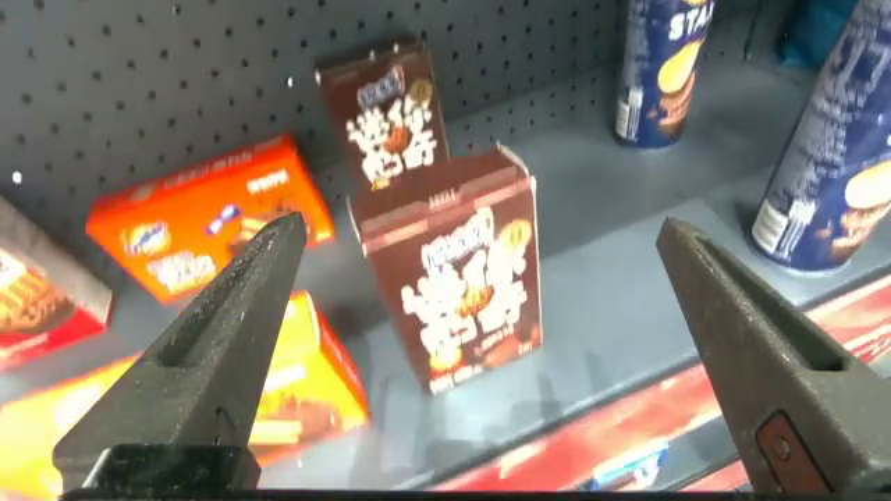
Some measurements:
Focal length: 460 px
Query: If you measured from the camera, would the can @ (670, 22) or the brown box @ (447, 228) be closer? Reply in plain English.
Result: The brown box is closest.
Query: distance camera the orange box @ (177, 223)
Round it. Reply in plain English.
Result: 38 centimeters from the camera.
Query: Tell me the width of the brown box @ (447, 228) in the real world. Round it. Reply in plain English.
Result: I'd say 9 centimeters.
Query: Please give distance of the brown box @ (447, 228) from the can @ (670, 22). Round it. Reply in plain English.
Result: Somewhere around 29 centimeters.
